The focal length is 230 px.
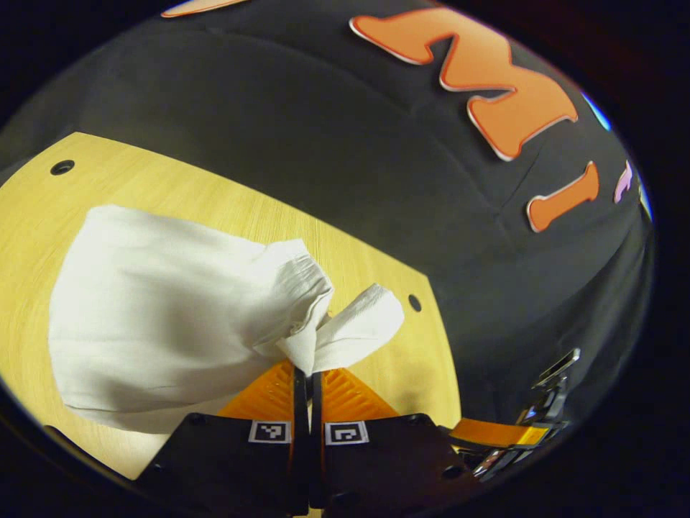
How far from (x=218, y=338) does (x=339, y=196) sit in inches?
14.45

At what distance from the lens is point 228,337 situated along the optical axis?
18.7cm

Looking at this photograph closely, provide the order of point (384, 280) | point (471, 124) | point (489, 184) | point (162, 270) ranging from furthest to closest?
point (384, 280) → point (489, 184) → point (471, 124) → point (162, 270)

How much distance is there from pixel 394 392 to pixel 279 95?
60.4 cm

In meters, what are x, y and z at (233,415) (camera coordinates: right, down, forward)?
(-0.043, 0.075, 0.066)

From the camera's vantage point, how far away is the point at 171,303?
0.18 m

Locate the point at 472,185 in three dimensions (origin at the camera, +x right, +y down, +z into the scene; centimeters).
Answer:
(26.5, -16.7, 39.5)

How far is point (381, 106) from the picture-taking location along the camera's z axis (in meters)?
0.27

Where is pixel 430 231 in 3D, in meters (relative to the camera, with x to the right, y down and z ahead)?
(0.210, -0.076, 0.533)

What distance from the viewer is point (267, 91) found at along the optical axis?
0.24 m

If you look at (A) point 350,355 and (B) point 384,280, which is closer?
(A) point 350,355

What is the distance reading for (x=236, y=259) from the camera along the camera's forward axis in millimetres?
249

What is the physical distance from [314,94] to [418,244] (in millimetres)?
462

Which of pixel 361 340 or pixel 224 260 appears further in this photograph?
pixel 224 260

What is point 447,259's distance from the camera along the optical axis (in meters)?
0.64

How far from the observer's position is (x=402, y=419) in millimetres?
67

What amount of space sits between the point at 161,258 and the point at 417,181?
43.7 centimetres

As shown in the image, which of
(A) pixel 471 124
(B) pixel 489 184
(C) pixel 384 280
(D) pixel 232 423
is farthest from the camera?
(C) pixel 384 280

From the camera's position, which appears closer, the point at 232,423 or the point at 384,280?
the point at 232,423

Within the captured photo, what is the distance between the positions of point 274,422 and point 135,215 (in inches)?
12.40

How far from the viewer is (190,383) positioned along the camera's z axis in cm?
14.2

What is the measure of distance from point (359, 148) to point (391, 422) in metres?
0.40

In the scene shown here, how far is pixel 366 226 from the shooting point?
0.53 meters
